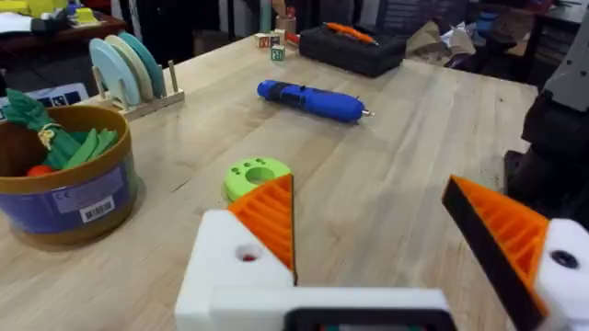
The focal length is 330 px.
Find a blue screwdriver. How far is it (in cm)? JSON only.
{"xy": [308, 98], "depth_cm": 59.8}
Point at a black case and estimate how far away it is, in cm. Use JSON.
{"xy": [350, 46], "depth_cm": 78.3}
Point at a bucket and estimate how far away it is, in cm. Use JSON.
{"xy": [64, 178], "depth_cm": 29.2}
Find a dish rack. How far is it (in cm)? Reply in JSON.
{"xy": [129, 69], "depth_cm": 52.0}
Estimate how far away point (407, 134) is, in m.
0.58
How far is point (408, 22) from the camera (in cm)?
167.8
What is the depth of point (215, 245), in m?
0.13
